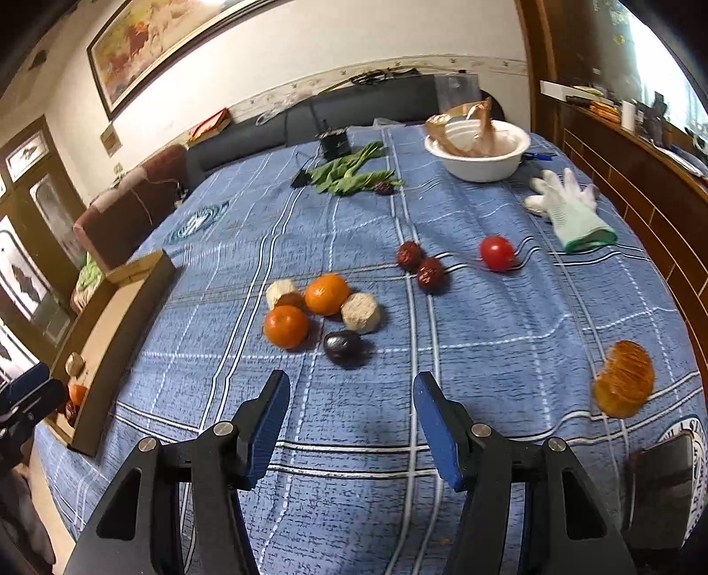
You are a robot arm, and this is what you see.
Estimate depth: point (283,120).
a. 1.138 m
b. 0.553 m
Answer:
a.
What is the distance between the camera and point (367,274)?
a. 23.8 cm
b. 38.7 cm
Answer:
a.
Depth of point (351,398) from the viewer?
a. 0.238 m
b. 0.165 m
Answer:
b.
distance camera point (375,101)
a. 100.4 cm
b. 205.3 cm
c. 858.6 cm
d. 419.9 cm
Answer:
a.
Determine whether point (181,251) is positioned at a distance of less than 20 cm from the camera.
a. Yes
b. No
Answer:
b.
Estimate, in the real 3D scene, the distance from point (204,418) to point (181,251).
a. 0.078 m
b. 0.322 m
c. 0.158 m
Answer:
b.
